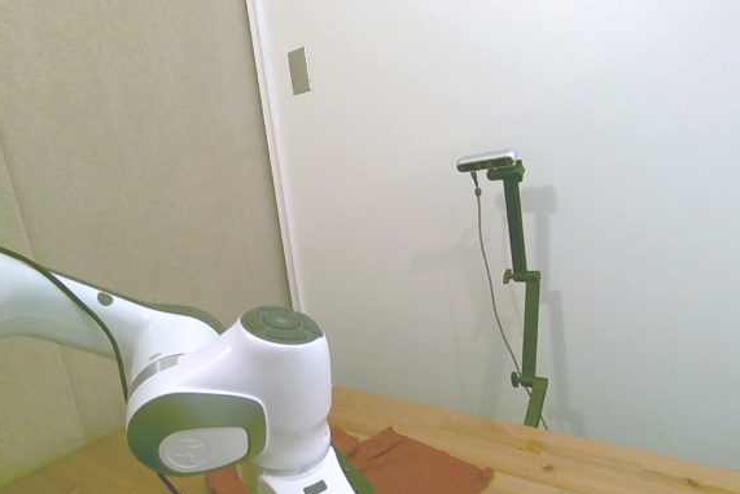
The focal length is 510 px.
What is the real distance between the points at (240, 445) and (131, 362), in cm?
14.6
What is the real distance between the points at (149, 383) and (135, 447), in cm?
5.1
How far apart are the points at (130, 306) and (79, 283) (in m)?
0.047
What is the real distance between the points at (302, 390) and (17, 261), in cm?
25.2
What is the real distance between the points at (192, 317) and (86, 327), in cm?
9.5
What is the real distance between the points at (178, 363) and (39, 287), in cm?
13.0
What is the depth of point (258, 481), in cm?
46.4
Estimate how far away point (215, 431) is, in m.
0.396
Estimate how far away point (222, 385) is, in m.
0.404
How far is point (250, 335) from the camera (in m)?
0.407
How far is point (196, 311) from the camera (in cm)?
51.3
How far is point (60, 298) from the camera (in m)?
0.436
